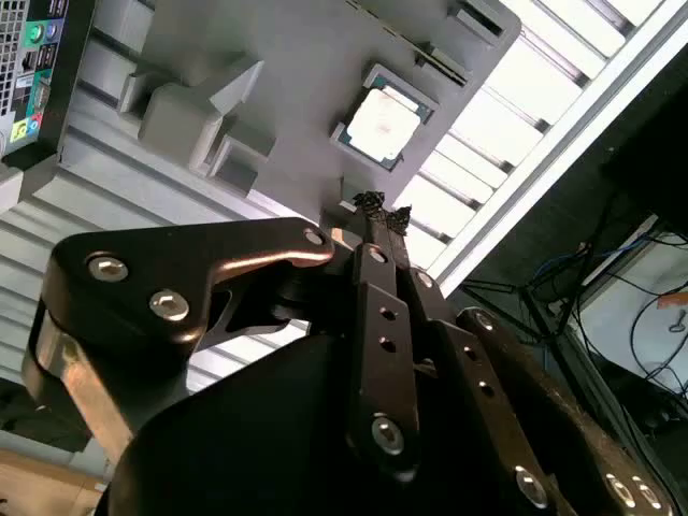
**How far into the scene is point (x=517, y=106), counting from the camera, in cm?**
32.1 cm

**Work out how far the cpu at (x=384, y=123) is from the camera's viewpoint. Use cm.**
30.8 cm

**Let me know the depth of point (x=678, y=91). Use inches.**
43.2 in

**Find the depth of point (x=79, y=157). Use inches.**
13.7 in

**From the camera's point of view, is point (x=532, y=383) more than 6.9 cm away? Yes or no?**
yes

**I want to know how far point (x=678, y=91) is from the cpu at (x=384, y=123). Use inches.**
47.4 in

